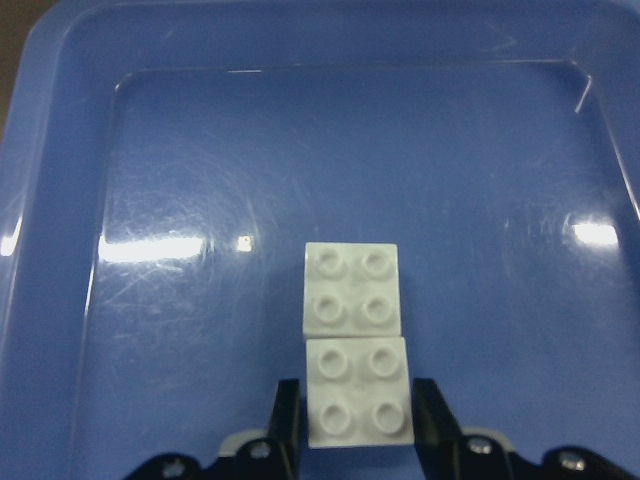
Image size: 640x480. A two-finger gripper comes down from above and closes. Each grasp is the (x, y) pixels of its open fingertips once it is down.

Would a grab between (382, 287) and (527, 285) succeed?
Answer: No

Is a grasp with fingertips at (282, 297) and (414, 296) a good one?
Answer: Yes

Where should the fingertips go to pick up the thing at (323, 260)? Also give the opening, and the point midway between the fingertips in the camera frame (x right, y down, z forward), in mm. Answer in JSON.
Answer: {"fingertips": [[274, 344], [427, 342]], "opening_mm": 54, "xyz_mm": [10, 36, 162]}

